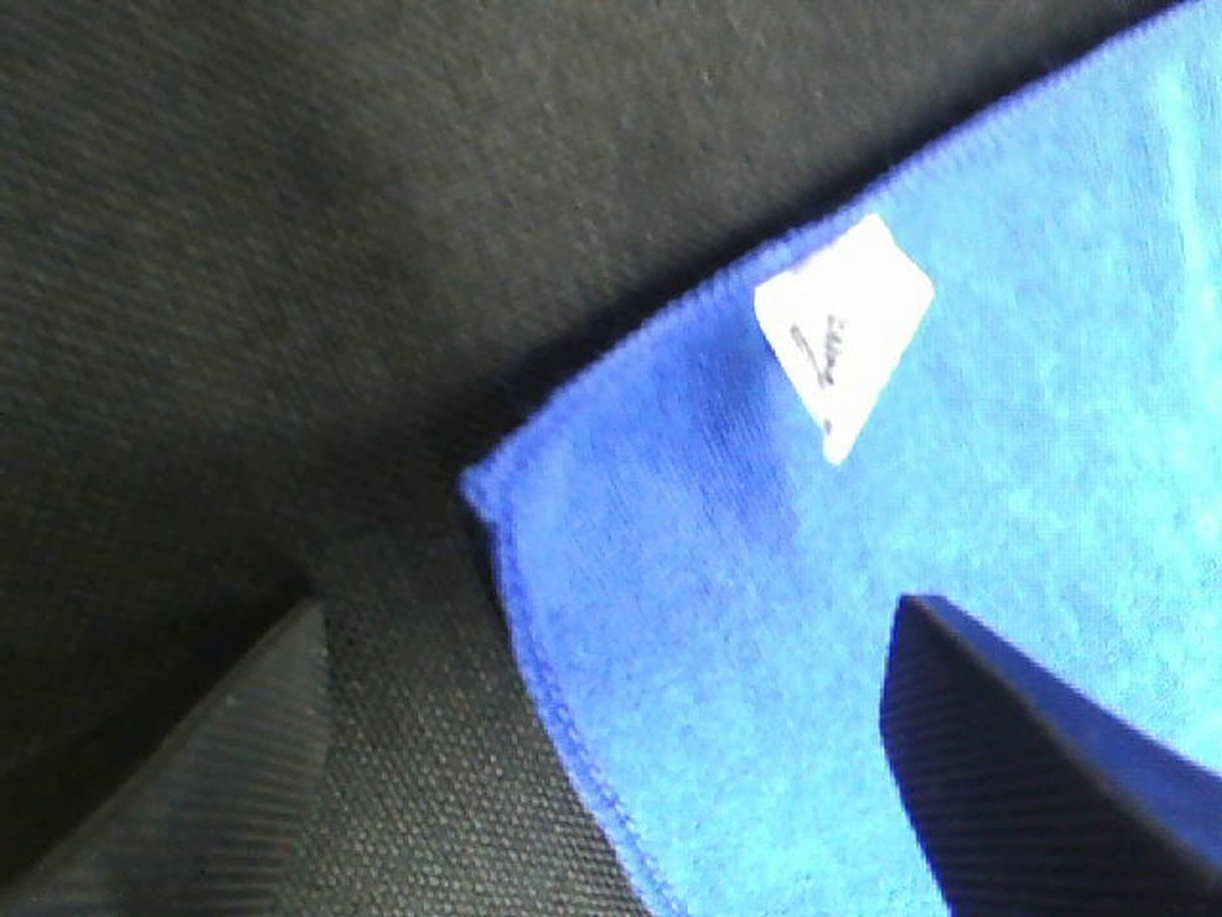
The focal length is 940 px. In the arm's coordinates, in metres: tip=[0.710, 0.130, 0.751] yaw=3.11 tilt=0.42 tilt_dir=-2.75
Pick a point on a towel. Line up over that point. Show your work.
Towel: pixel (917, 480)
Spot straight below the gripper: (561, 615)
Error right in the picture ≈ 0.065 m
Error up in the picture ≈ 0.014 m
Picture right, in the arm's axes = (cos(yaw), sin(yaw)) = (cos(3.11), sin(3.11)) = (-1.000, 0.032)
Picture up, in the arm's axes = (-sin(yaw), cos(yaw)) = (-0.032, -1.000)
Move = error right × picture right + error up × picture up = 0.065 × (-1.000, 0.032) + 0.014 × (-0.032, -1.000) = (-0.065, -0.012) m
Target = tip + move = (0.710, 0.130) + (-0.065, -0.012) = (0.645, 0.118) m
Distance to move = √((-0.065)² + (-0.012)²) = 0.066 m
Lined up before the move (within 0.02 m)? 0.066 ≥ 0.02, so no
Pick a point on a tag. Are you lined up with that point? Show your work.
Tag: pixel (841, 335)
Spot straight below the gripper: (561, 615)
Error right in the picture ≈ 0.047 m
Error up in the picture ≈ 0.039 m
Picture right, in the arm's axes = (cos(yaw), sin(yaw)) = (cos(3.11), sin(3.11)) = (-1.000, 0.032)
Picture up, in the arm's axes = (-sin(yaw), cos(yaw)) = (-0.032, -1.000)
Move = error right × picture right + error up × picture up = 0.047 × (-1.000, 0.032) + 0.039 × (-0.032, -1.000) = (-0.048, -0.037) m
Target = tip + move = (0.710, 0.130) + (-0.048, -0.037) = (0.662, 0.093) m
Distance to move = √((-0.048)² + (-0.037)²) = 0.061 m
Lined up (within 0.02 m)? 0.061 ≥ 0.02, so no
